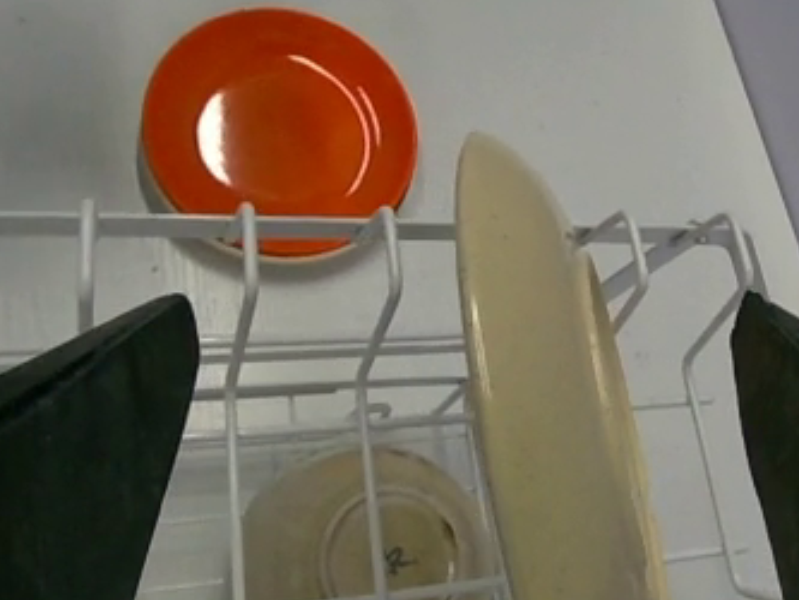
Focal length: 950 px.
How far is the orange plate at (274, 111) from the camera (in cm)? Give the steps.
Real size ~ 15.0 cm
Edges: (145, 108), (413, 115)
Size in pixels = sqrt((413 - 145)**2 + (115 - 108)**2) = 268 px
Distance = focal length * real size / size in pixels = 950 * 15.0 / 268 = 53.2 cm
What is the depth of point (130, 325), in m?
0.13
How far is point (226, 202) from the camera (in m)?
0.51
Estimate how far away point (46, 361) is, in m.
0.11
